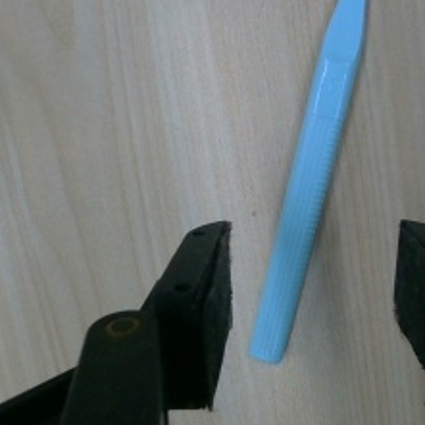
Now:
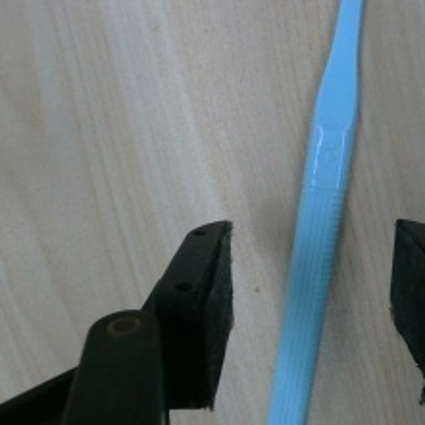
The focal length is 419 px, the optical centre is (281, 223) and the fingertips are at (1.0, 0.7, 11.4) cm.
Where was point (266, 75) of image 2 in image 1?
[281, 12]
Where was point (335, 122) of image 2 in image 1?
[340, 55]
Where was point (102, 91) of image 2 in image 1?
[130, 16]
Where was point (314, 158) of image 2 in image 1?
[318, 88]
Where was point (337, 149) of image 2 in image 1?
[339, 80]
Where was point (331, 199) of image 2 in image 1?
[330, 126]
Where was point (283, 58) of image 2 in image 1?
out of view
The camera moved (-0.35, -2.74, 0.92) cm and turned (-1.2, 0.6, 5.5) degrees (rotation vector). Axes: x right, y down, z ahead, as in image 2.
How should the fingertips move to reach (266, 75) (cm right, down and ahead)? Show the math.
Same point in image 1: (281, 12)
Lens distortion: small
Corrected for the turn = (281, 12) rotated by (1.2, -0.6, -5.5) degrees = (256, 2)
Shift in y = 2 − 75 = -73 px
Pixels from centre = 2 − 223 = -221 px
Depth = (focal length × move down − pixels from centre × move ahead) ÷ shift = (419 × (-2.74) − (-221) × 0.92) ÷ (-73) = (-1148.06 − (-203.32)) ÷ (-73) = -944.74 ÷ (-73) = 12.9 cm
Right of the camera = (x − centre x) × depth ÷ focal length = (266 − 281) × 12.9 ÷ 419 = -0.5 cm
Down from the camera = (y − centre y) × depth ÷ focal length = (75 − 223) × 12.9 ÷ 419 = -4.6 cm
From the fingertips = (right, down, depth) − fingertips = (-0.5, -4.6, 12.9) − (1.0, 0.7, 11.4) = (-1.5, -5.3, 1.5) cm
Would closing now pinch that exact spot? no
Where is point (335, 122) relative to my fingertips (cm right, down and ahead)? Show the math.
Same point in image 1: (340, 55)
Lens distortion: small
Corrected for the turn = (340, 55) rotated by (1.2, -0.6, -5.5) degrees = (319, 40)
Shift in y = 40 − 122 = -82 px
Pixels from centre = 40 − 223 = -183 px
Depth = (focal length × move down − pixels from centre × move ahead) ÷ shift = (419 × (-2.74) − (-183) × 0.92) ÷ (-82) = (-1148.06 − (-168.36)) ÷ (-82) = -979.7 ÷ (-82) = 11.9 cm
Right of the camera = (x − centre x) × depth ÷ focal length = (335 − 281) × 11.9 ÷ 419 = 1.5 cm
Down from the camera = (y − centre y) × depth ÷ focal length = (122 − 223) × 11.9 ÷ 419 = -2.9 cm
From the fingertips = (right, down, depth) − fingertips = (1.5, -2.9, 11.9) − (1.0, 0.7, 11.4) = (0.5, -3.6, 0.5) cm
Would closing now pinch that exact spot? no
